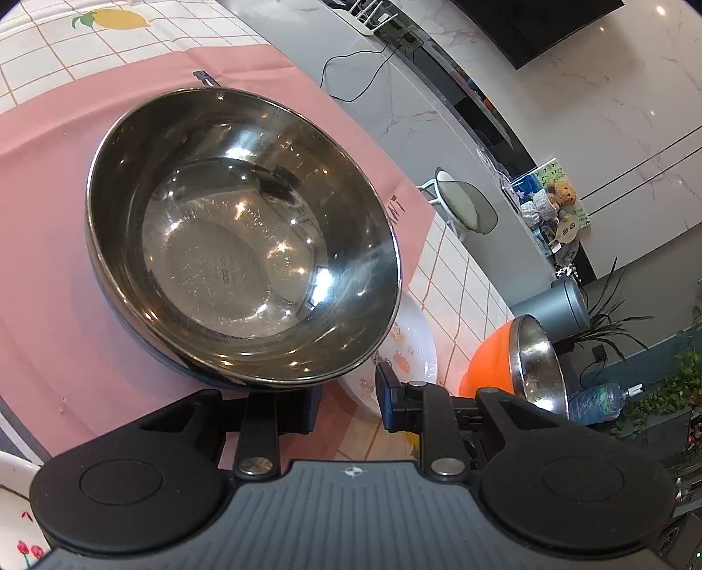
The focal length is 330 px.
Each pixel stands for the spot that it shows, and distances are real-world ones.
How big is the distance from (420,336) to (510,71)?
1421 millimetres

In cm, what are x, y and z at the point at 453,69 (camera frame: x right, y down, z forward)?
(45.8, -100.3, 117.4)

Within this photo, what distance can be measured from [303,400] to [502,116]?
60.29 inches

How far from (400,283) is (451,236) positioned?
262 mm

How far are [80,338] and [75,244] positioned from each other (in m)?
0.044

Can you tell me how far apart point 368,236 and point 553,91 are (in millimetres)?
1488

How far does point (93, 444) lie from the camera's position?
0.052m

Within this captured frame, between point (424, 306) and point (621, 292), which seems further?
point (621, 292)

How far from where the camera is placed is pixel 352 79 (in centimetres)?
111.7

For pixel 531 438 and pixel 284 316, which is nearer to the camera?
pixel 531 438

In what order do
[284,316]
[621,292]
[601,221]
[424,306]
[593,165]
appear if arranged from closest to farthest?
[284,316] < [424,306] < [593,165] < [601,221] < [621,292]

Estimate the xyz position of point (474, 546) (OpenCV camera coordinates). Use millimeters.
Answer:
(19, 40, 37)

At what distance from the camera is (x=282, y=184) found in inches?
5.45

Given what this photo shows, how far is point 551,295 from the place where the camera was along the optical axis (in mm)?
1226

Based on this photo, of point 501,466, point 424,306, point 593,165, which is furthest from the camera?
point 593,165

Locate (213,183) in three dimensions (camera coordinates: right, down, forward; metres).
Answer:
(-0.057, -0.045, 0.121)

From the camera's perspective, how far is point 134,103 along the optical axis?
15.0 centimetres

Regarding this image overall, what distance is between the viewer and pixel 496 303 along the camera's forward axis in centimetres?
38.7

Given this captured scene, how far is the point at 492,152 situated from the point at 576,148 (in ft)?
1.375

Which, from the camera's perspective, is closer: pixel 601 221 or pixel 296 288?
pixel 296 288

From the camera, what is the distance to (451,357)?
0.265 meters

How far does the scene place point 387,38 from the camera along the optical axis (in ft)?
3.644

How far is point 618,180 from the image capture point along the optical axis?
1097 millimetres
